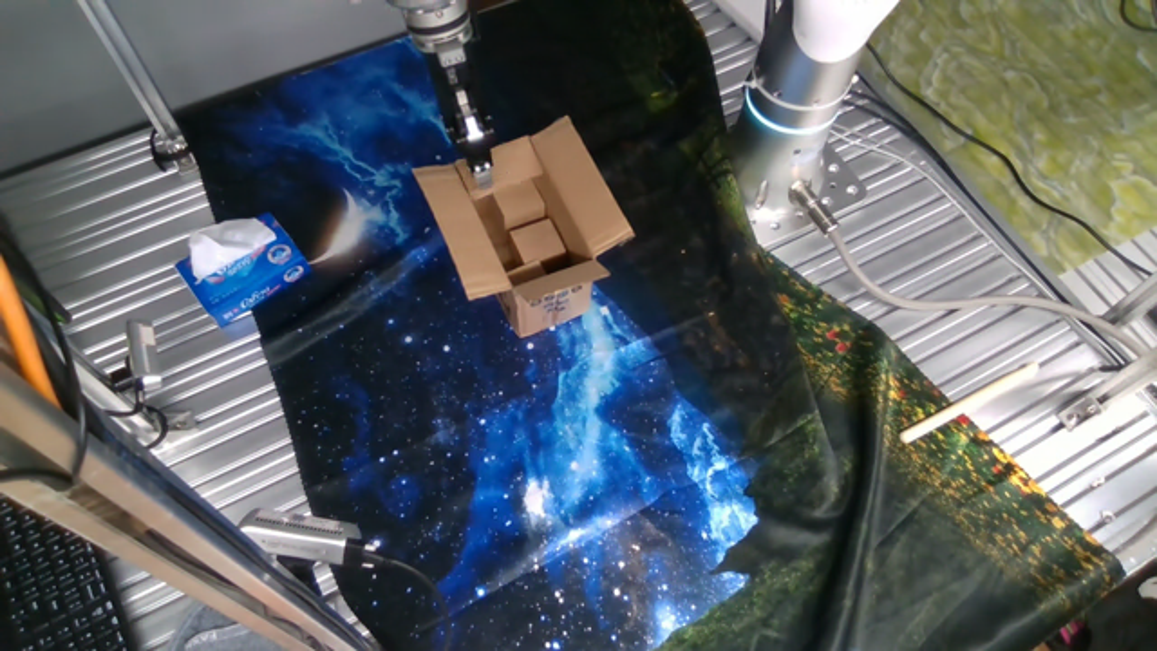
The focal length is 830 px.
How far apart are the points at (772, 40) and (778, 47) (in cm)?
1.5
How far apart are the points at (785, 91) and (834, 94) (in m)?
0.061
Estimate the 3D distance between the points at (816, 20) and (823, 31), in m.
0.020
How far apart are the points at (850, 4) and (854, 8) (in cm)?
0.7
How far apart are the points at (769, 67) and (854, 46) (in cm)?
10.6
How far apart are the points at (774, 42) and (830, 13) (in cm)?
10.2
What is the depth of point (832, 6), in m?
0.887
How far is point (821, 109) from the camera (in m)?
1.039
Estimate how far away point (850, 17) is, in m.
0.902
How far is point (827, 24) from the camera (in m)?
0.910
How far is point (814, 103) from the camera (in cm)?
102.7
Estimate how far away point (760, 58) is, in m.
1.034
